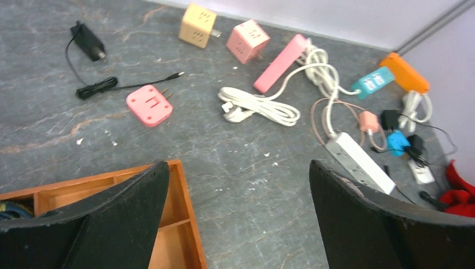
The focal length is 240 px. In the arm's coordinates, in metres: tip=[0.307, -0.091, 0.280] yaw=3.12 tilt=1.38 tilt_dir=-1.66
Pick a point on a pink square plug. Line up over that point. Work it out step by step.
Pink square plug: pixel (250, 38)
Going straight down, the gripper lands at: (178, 221)
Gap right in the picture ≈ 0.094 m
Gap up in the picture ≈ 0.351 m
Picture right, in the arm's axes = (cos(yaw), sin(yaw)) = (cos(3.12), sin(3.12)) = (-1.000, 0.022)
Picture up, in the arm's axes = (-sin(yaw), cos(yaw)) = (-0.022, -1.000)
Move = gap right × picture right + gap up × picture up = 0.094 × (-1.000, 0.022) + 0.351 × (-0.022, -1.000) = (-0.102, -0.349) m
Target = tip + move = (0.307, -0.091) + (-0.102, -0.349) = (0.205, -0.440) m
Distance to move = √((-0.102)² + (-0.349)²) = 0.364 m
Lined up before the move (within 0.02 m)? 0.364 ≥ 0.02, so no
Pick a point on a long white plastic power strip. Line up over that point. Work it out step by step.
Long white plastic power strip: pixel (347, 151)
Going straight down, the gripper lands at: (178, 221)
Gap right in the picture ≈ 0.314 m
Gap up in the picture ≈ 0.145 m
Picture right, in the arm's axes = (cos(yaw), sin(yaw)) = (cos(3.12), sin(3.12)) = (-1.000, 0.022)
Picture up, in the arm's axes = (-sin(yaw), cos(yaw)) = (-0.022, -1.000)
Move = gap right × picture right + gap up × picture up = 0.314 × (-1.000, 0.022) + 0.145 × (-0.022, -1.000) = (-0.317, -0.138) m
Target = tip + move = (0.307, -0.091) + (-0.317, -0.138) = (-0.010, -0.229) m
Distance to move = √((-0.317)² + (-0.138)²) = 0.346 m
Lined up before the move (within 0.02 m)? 0.346 ≥ 0.02, so no
